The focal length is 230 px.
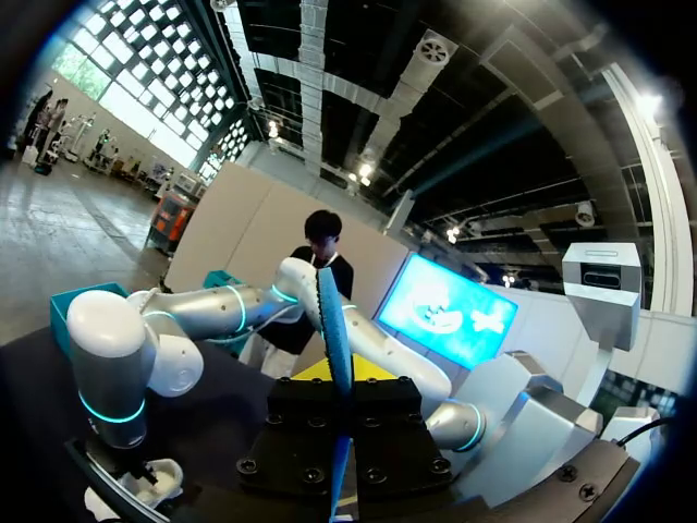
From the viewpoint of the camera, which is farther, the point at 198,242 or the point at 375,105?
the point at 375,105

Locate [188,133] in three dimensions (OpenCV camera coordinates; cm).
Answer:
(-483.2, -407.9, 492.6)

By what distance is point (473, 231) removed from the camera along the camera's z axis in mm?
6012

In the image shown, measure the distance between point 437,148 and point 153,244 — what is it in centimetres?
604.4

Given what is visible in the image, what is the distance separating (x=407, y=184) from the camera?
619.9cm

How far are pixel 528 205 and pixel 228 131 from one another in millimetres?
8924

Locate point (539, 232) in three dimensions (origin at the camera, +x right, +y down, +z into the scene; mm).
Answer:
(4715, -837, 4132)

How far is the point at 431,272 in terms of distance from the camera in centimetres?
182.4

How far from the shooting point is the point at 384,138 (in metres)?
4.433

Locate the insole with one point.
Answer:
(332, 328)

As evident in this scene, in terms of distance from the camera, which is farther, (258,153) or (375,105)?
(258,153)

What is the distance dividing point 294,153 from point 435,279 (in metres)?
7.038

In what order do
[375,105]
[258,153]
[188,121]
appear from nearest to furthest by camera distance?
[375,105] → [188,121] → [258,153]

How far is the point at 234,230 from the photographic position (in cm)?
224.2

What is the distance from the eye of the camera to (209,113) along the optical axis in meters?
5.166

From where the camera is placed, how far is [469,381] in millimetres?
481

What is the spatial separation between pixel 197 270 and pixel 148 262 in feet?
4.677

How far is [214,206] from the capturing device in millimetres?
2245
